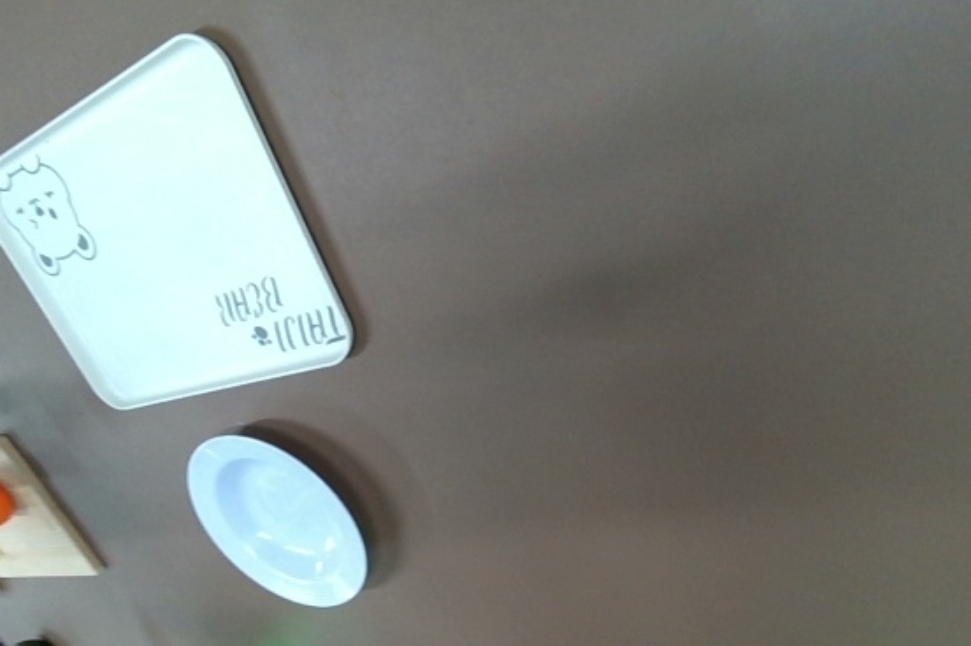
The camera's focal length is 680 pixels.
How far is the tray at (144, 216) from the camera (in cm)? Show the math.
Physical span ≈ 26.7 cm
Edge pixels: (86, 101), (229, 387)
Apparent span = √((229 - 86)² + (387 - 101)²) = 320 px
Distance from the camera = focal length · physical span / apparent span = 680 · 26.7 / 320 = 56.7 cm
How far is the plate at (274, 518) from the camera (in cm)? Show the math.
Physical span ≈ 21.6 cm
Edge pixels: (201, 445), (352, 596)
Apparent span = √((352 - 201)² + (596 - 445)²) = 214 px
Distance from the camera = focal length · physical span / apparent span = 680 · 21.6 / 214 = 68.6 cm
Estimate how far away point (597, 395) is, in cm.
49.6
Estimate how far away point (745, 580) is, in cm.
52.2
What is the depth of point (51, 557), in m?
1.034
